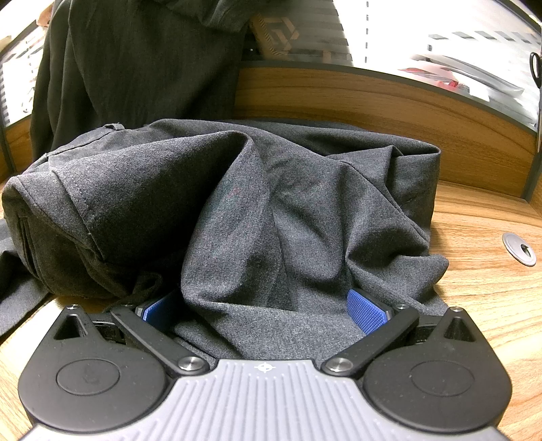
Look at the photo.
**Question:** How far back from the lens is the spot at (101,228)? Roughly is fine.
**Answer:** 9 centimetres

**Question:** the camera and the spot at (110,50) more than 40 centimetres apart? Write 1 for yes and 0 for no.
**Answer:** 0

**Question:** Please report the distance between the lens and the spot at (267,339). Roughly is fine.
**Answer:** 8 centimetres

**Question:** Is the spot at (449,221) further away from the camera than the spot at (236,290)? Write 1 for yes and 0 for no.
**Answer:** 1

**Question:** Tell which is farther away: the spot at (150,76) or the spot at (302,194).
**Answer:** the spot at (150,76)

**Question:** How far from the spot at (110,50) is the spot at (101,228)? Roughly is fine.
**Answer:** 25 centimetres

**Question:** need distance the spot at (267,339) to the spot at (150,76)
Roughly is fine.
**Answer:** 27 centimetres

